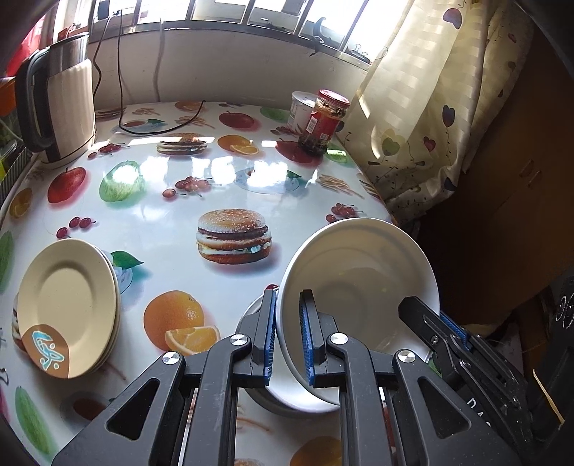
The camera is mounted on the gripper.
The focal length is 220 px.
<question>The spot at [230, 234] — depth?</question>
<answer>0.265 metres</answer>
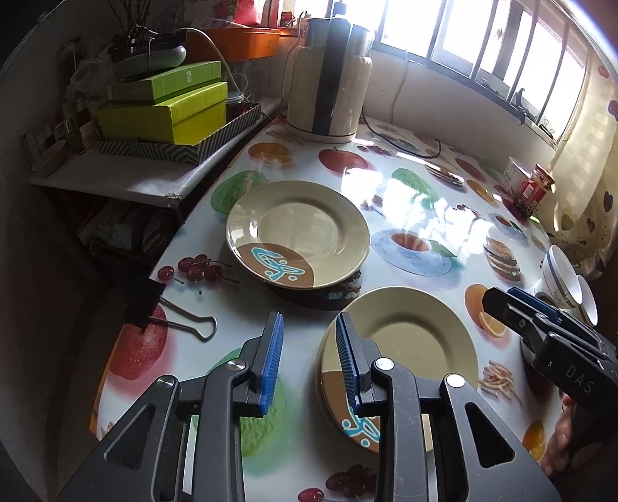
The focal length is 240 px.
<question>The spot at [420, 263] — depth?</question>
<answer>0.252 metres</answer>
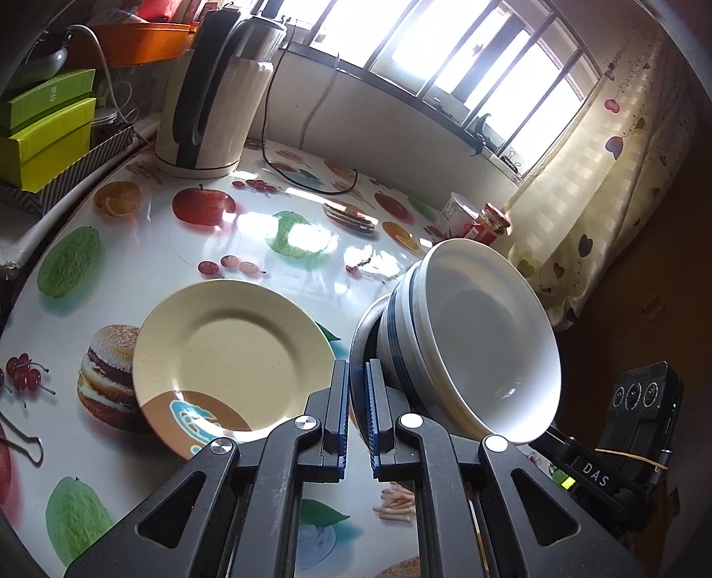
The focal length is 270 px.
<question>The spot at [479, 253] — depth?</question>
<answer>0.149 metres</answer>
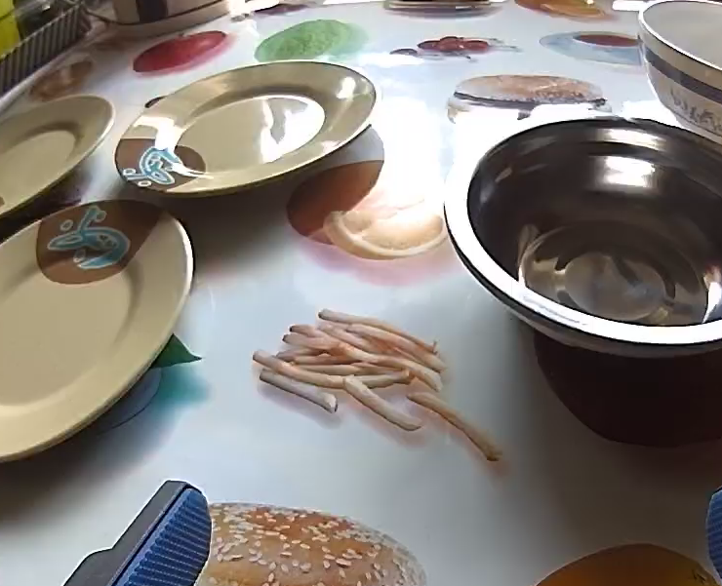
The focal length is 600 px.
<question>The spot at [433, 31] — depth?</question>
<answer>0.419 metres</answer>
